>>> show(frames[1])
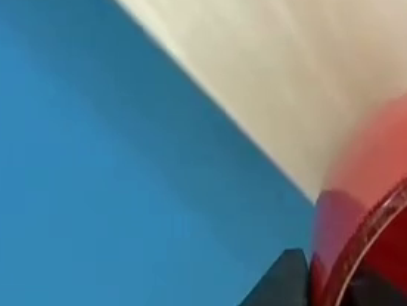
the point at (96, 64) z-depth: 23 cm
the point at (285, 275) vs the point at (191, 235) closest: The point at (285, 275)
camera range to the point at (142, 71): 23 cm
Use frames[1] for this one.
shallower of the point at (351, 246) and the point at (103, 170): The point at (351, 246)
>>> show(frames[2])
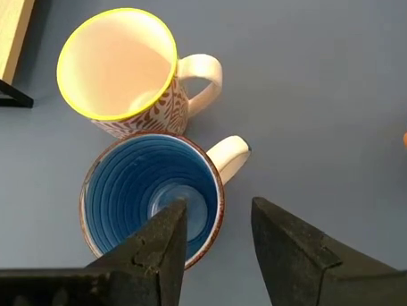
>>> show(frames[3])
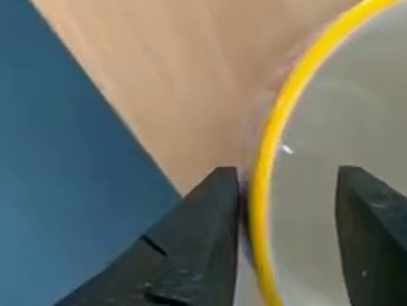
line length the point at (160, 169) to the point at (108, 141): 5 cm
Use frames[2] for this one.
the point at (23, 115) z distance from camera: 32 cm
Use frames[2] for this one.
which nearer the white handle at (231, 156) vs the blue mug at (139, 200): The white handle
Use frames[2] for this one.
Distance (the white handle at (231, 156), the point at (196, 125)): 11 cm
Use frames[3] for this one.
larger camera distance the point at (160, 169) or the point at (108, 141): The point at (108, 141)
